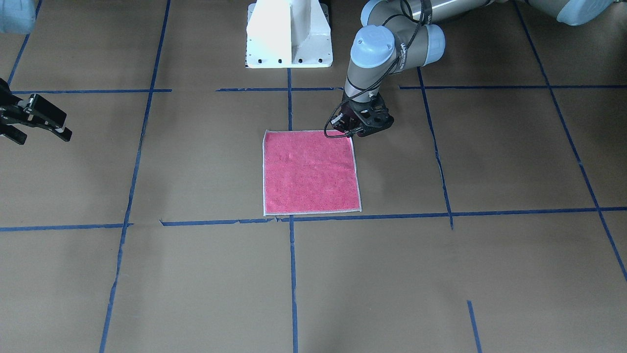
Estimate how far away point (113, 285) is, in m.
0.755
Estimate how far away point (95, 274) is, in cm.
76.1
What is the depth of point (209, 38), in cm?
106.3
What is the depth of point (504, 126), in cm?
97.5
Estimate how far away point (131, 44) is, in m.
1.039
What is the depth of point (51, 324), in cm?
72.0
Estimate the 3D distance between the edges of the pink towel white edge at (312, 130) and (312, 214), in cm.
23.8
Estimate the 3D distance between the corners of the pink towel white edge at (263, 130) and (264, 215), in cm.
24.1
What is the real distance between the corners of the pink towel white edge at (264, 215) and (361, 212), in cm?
24.2
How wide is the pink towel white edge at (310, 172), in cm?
24.9
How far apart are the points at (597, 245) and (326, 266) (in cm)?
68.0
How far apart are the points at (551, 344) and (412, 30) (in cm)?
73.9
